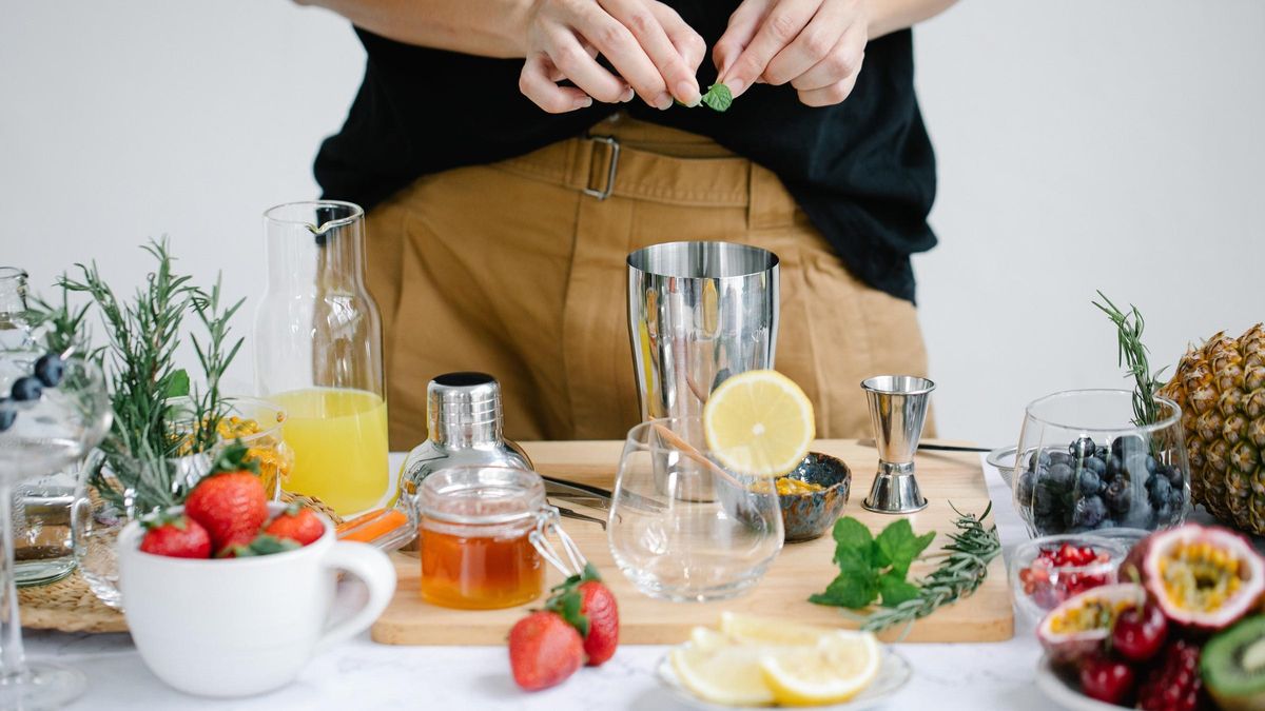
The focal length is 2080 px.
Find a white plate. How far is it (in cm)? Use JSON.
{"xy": [862, 699], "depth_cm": 101.8}
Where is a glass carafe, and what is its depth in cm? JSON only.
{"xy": [325, 353], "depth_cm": 133.2}
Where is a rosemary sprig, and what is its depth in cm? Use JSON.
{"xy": [156, 378], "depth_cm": 119.8}
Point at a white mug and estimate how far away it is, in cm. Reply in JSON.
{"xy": [242, 610], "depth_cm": 103.4}
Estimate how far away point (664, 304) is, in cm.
131.3
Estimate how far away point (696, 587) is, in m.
1.161
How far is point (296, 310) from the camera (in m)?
1.326
